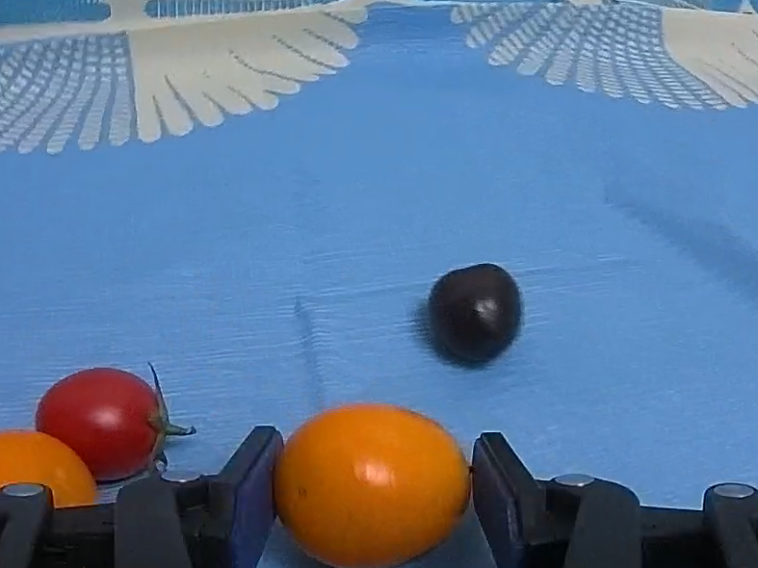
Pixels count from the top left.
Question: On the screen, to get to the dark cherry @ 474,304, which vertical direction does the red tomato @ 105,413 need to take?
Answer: up

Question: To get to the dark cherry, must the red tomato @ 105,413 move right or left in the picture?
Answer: right

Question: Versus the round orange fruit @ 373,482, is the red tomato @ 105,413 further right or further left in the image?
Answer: left

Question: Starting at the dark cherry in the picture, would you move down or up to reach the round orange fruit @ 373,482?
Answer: down

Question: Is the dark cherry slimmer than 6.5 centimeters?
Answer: yep

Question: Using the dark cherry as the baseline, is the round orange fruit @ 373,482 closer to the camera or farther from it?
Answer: closer

